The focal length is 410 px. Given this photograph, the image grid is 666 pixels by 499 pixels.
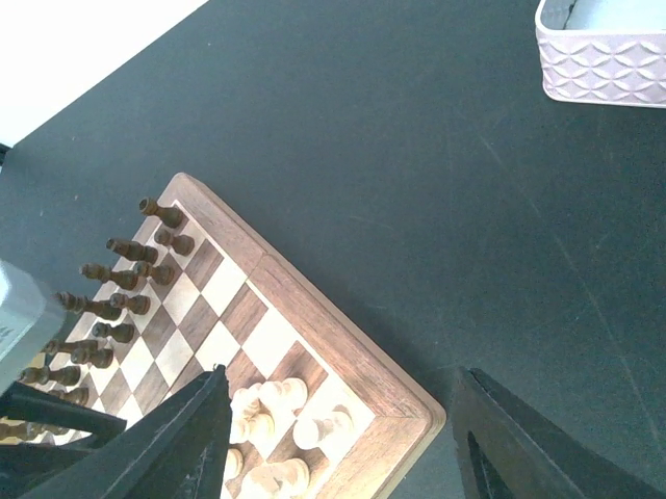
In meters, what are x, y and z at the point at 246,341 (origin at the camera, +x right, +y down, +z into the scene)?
(-0.051, 0.056, 0.253)

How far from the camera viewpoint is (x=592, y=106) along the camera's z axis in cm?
21.0

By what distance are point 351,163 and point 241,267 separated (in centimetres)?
10.4

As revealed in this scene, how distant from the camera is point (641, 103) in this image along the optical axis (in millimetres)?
196

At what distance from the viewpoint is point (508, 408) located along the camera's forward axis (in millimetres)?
70

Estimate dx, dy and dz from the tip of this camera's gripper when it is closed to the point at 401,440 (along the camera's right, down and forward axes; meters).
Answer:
(0.031, 0.055, 0.092)

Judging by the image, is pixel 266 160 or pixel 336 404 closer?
pixel 336 404

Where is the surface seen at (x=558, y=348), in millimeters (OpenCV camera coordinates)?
(106, 45, 186)

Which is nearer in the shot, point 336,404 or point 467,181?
point 336,404

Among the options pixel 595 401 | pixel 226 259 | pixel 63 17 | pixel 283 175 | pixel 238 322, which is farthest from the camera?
pixel 63 17

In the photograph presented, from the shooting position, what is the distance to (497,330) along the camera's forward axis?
20.3 centimetres

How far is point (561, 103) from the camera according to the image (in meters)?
0.22

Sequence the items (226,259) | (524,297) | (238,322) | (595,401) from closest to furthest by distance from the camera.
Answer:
(595,401) < (524,297) < (238,322) < (226,259)

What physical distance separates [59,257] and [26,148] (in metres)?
0.31

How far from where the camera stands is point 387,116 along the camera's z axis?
0.917 feet

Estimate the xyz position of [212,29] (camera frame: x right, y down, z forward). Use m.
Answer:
(-0.128, -0.245, 0.446)

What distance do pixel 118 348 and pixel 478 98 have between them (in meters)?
0.32

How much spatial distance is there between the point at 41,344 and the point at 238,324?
0.404ft

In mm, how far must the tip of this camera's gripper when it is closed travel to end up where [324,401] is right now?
127

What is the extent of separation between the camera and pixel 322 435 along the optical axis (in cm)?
18.0

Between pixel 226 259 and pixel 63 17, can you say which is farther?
pixel 63 17

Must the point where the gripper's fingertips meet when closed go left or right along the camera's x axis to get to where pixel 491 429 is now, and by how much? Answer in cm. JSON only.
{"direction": "right", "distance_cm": 2.6}

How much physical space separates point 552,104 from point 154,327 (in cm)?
30.1

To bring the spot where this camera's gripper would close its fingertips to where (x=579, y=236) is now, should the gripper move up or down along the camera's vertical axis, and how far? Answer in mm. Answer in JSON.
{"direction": "up", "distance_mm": 40}

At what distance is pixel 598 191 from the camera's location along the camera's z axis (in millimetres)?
197

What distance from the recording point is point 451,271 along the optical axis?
22.4 centimetres

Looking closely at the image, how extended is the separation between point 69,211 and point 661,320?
57.3 cm
